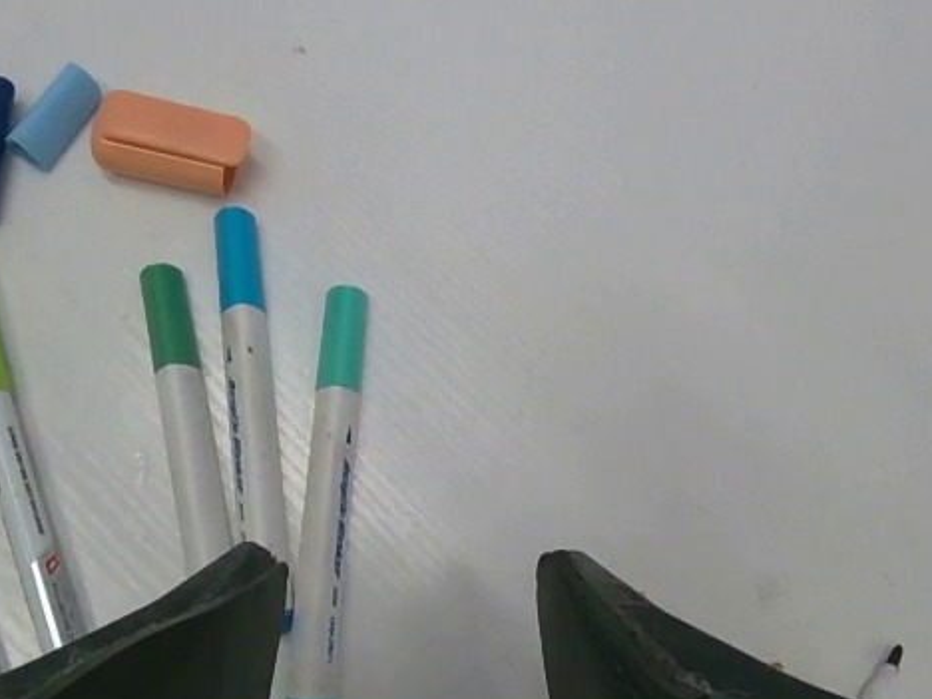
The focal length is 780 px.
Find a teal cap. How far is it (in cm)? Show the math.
Position in the image: (349, 301)
Edge pixels: (339, 385), (347, 286)
Apparent span = √((347 - 339)² + (385 - 286)²) = 99 px
Actual span ≈ 2.9 cm
Distance = focal length × actual span / apparent span = 780 × 2.9 / 99 = 22.8 cm
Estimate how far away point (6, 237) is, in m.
0.226
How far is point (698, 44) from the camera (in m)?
0.259
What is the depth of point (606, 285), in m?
0.243
